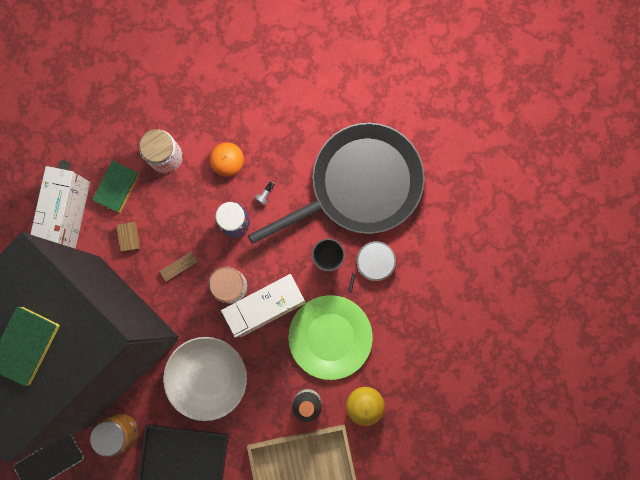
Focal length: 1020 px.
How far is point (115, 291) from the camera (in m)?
1.975
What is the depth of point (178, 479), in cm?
218.5
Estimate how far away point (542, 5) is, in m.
2.275
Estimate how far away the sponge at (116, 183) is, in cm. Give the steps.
Actual size ≈ 9.5 cm
Edges: (106, 206), (125, 167)
Size in the image = √((125 − 106)² + (206 − 167)²) = 43 px
Distance from the camera = focal length × actual size ÷ size in the image = 1020 × 9.5 ÷ 43 = 225.3 cm
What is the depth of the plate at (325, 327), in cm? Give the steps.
Actual size ≈ 17.7 cm
Edges: (311, 300), (349, 374)
Size in the image = √((349 − 311)² + (374 − 300)²) = 83 px
Distance from the camera = focal length × actual size ÷ size in the image = 1020 × 17.7 ÷ 83 = 217.5 cm
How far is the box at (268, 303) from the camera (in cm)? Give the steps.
Actual size ≈ 15.3 cm
Edges: (228, 325), (297, 289)
Size in the image = √((297 − 228)² + (325 − 289)²) = 78 px
Distance from the camera = focal length × actual size ÷ size in the image = 1020 × 15.3 ÷ 78 = 200.1 cm
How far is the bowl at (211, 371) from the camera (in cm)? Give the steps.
Actual size ≈ 17.6 cm
Edges: (175, 408), (234, 349)
Size in the image = √((234 − 175)² + (408 − 349)²) = 83 px
Distance from the camera = focal length × actual size ÷ size in the image = 1020 × 17.6 ÷ 83 = 216.3 cm
